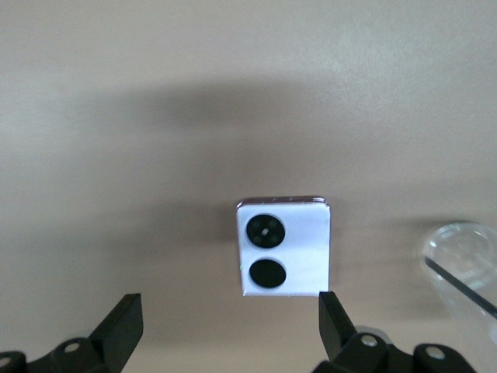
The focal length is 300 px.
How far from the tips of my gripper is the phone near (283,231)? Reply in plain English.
Distance from the claw tips to the phone near (283,231) is estimated at 9.6 cm.
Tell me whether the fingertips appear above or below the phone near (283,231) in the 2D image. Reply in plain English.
The fingertips appear below the phone near (283,231) in the 2D image.
